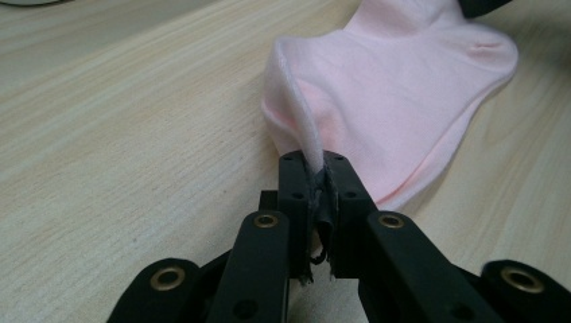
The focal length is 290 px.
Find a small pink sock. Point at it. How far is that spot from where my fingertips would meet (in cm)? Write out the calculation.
Where the fingertips would meet: at (310, 181), depth ~ 11.4 cm
Small pink sock: at (379, 86), depth ~ 14.2 cm
Ahead = object depth - fingertip depth = 14.2 - 11.4 = 2.8 cm
Right of the fingertips ~ 3.6 cm
Down from the fingertips ~ -4.4 cm
Distance = sqrt(ahead**2 + right**2 + down**2) = sqrt(2.8**2 + 3.6**2 + (-4.4)**2) = 6.3 cm
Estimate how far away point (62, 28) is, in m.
0.143
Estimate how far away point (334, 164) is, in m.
0.087
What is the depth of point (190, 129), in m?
0.124
